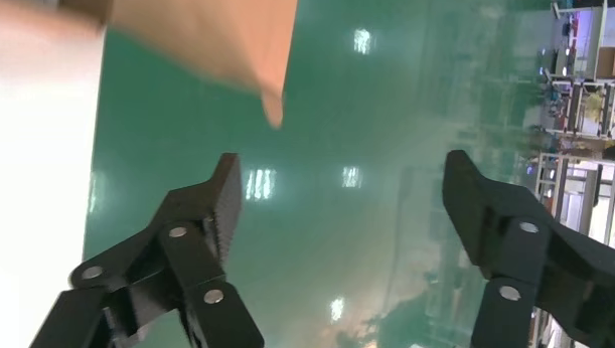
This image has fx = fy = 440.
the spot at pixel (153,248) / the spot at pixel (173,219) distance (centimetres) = 1.0
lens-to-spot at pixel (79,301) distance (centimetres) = 9.2
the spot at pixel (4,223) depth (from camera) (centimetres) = 24.6
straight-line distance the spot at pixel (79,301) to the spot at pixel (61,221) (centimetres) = 20.5
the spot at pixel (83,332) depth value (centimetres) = 8.5
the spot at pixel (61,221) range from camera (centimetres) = 27.0
